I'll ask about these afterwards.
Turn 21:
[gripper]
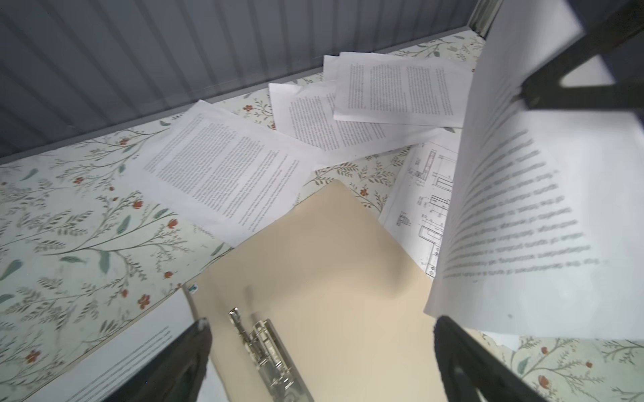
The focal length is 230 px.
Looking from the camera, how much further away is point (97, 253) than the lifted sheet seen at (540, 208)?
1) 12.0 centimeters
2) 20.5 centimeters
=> 2
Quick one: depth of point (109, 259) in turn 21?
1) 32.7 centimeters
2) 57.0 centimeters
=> 1
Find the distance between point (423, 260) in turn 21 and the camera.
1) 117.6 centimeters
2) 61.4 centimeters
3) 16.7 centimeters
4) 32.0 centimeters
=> 4
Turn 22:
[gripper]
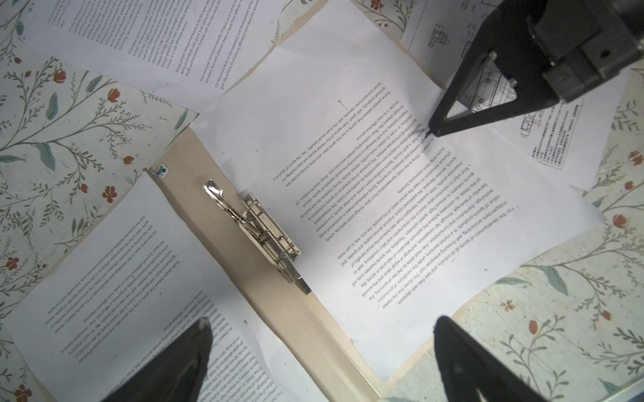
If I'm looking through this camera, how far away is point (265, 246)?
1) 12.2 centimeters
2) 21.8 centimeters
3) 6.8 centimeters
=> 2
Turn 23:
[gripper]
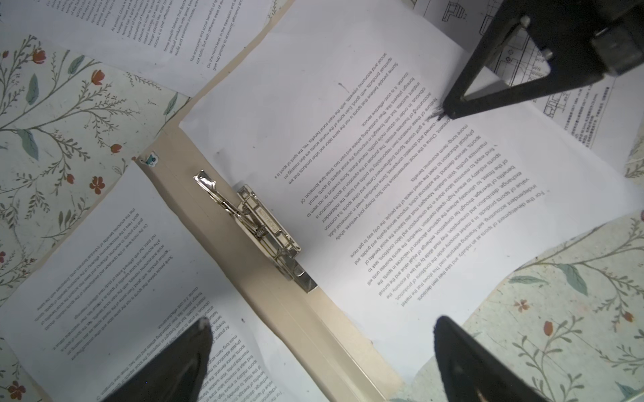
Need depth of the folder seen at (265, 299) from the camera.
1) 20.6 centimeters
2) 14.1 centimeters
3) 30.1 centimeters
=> 1
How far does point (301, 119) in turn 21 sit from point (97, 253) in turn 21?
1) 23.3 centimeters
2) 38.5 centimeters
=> 2
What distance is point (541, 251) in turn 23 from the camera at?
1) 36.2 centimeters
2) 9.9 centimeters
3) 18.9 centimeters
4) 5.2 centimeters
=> 3
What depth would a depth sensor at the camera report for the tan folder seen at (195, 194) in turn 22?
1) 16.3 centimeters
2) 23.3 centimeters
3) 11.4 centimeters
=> 2
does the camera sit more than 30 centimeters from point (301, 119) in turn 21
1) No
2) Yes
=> 2
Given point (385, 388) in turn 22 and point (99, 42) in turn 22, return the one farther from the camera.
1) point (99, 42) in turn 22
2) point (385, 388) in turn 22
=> 1
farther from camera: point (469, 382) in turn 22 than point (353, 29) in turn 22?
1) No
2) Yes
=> 1
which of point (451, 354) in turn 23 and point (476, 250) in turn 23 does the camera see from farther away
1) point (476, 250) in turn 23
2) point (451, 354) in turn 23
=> 1
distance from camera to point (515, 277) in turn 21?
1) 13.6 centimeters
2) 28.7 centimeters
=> 1
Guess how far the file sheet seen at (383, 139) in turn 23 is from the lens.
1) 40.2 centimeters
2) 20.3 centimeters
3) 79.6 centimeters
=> 2
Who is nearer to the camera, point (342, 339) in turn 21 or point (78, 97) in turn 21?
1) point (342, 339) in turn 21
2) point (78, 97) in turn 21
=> 1
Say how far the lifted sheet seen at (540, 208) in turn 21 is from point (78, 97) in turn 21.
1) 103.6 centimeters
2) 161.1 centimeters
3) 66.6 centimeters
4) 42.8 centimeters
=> 3
